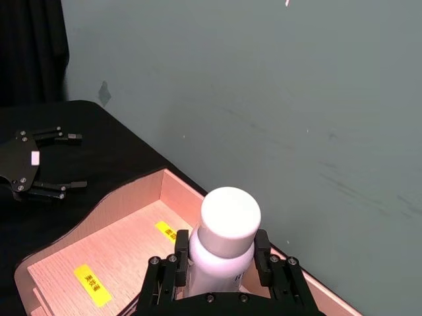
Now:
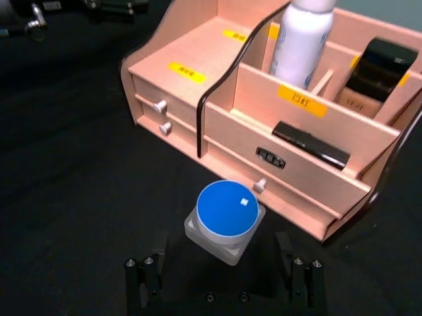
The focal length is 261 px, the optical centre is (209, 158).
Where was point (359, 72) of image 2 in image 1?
out of view
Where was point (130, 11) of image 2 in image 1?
[61, 196]
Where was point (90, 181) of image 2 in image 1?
out of view
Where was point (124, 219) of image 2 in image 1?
out of view
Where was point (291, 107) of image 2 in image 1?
out of view
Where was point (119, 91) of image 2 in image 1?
hidden
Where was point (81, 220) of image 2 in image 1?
out of view
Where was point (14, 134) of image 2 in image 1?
out of view
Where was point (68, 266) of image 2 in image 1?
out of view
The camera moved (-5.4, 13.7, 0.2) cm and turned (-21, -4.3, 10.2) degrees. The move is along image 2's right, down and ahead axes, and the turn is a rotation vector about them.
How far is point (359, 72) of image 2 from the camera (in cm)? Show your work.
Match in image 1: out of view, so can't triangulate
Depth by eye ≈ 22.9 cm
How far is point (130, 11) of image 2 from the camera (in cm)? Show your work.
Match in image 1: (61, 196)
Lens distortion: small
Without the rotation = (61, 196) rotated by (21, 4.3, -10.2) degrees = (87, 123)
Shift in y = 123 - 11 = 112 px
Pixels from centre = 123 - 158 = -35 px
Depth = (focal length · move down - pixels from centre · move ahead) / shift = (261 · 13.7 - (-35) · 0.2) / 112 = (3575.7 - (-7)) / 112 = 3582.7 / 112 = 32.0 cm
